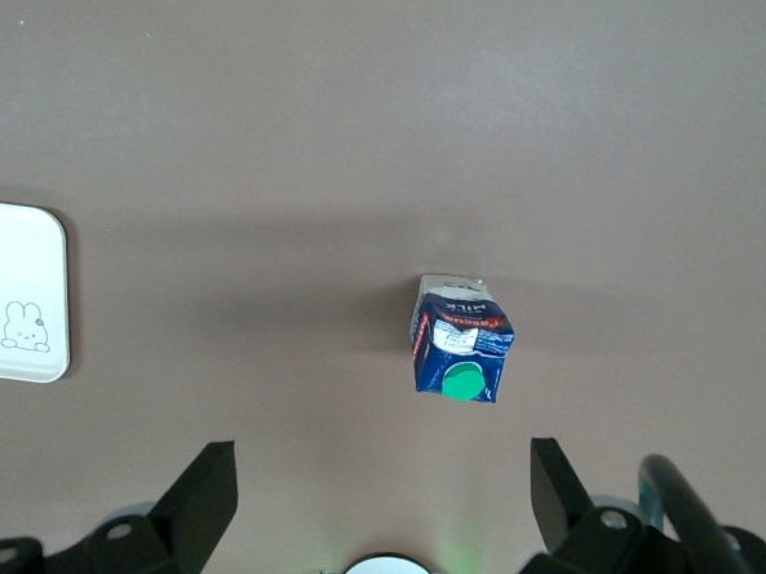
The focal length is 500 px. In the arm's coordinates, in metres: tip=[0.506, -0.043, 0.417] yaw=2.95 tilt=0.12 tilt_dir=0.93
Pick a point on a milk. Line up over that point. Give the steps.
Milk: at (459, 344)
Spot straight below the gripper: (422, 236)
Error right in the image ≈ 0.034 m
Error up in the image ≈ -0.051 m
Image right, in the arm's axes = (cos(yaw), sin(yaw)) = (cos(2.95), sin(2.95)) = (-0.982, 0.190)
Image up, in the arm's axes = (-sin(yaw), cos(yaw)) = (-0.190, -0.982)
Move = error right × image right + error up × image up = 0.034 × (-0.982, 0.190) + (-0.051) × (-0.190, -0.982) = (-0.024, 0.057) m
New position = tip + move = (0.506, -0.043) + (-0.024, 0.057) = (0.482, 0.014) m
Distance to move = √((-0.024)² + 0.057²) = 0.062 m
Lined up already (within 0.02 m)? 0.062 ≥ 0.02, so no
